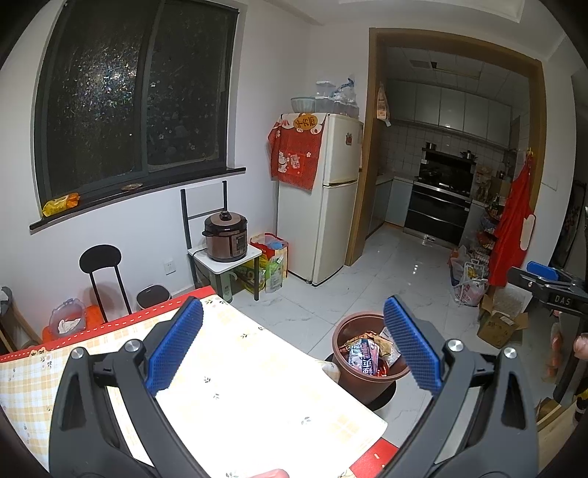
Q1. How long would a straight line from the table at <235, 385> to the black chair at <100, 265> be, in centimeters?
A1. 89.4 cm

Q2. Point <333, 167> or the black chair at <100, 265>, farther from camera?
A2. point <333, 167>

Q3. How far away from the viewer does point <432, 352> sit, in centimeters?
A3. 6.6 cm

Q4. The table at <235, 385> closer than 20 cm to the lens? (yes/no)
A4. no

